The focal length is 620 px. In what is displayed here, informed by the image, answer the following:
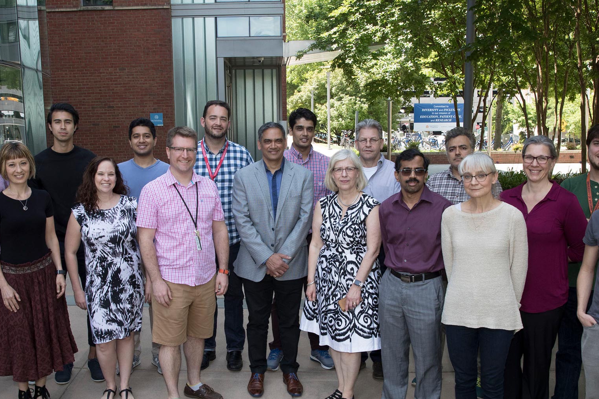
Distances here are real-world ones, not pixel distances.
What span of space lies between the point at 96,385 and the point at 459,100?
2233 cm

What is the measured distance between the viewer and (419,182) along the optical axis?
3.84 m

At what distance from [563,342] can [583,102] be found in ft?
33.7

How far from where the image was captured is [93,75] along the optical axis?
15837 millimetres

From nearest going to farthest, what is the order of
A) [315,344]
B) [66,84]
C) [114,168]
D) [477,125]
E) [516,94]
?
[114,168] < [315,344] < [66,84] < [516,94] < [477,125]

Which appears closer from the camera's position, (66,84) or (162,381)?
(162,381)

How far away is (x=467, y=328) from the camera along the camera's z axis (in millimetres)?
3624

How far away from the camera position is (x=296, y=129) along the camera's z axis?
16.5 ft

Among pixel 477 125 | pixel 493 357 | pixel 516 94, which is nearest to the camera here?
pixel 493 357

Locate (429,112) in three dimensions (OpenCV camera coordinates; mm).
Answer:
(4537, -3017, 21912)

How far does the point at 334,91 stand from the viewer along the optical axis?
4330 cm

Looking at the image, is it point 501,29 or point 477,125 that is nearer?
point 501,29

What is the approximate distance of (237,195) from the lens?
4.63 meters

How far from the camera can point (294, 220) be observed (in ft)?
15.1

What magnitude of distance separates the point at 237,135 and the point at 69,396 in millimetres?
15090

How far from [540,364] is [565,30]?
11.7 meters

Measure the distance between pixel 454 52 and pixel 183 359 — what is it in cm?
654

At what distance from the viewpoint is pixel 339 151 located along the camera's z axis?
168 inches

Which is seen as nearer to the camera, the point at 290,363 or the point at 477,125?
the point at 290,363

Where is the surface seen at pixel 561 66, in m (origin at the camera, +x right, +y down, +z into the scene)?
(6.59, -3.34, 15.97)

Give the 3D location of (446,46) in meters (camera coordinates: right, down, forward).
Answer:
(3.86, -3.99, 16.59)

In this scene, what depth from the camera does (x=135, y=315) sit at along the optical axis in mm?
4415

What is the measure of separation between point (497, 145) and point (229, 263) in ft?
106
